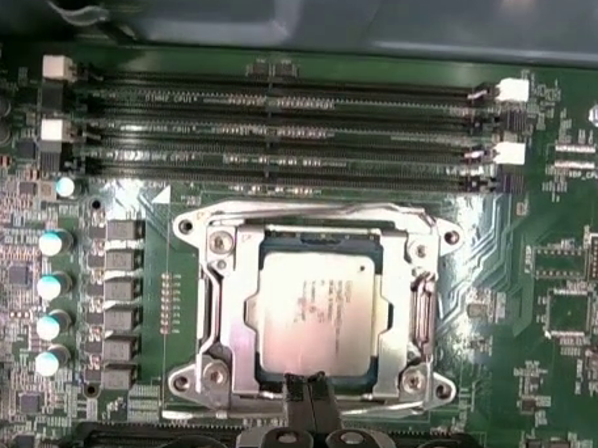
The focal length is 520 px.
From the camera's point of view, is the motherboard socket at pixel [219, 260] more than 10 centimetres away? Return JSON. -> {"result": true}
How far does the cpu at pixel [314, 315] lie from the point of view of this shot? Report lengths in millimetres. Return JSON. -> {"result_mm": 180}
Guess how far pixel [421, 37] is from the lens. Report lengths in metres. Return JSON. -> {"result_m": 0.171}
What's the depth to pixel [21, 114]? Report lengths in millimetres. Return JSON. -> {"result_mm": 180}
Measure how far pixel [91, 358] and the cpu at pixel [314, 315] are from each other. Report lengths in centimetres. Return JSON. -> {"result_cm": 8.2}
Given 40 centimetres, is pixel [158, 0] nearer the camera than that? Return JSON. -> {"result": true}
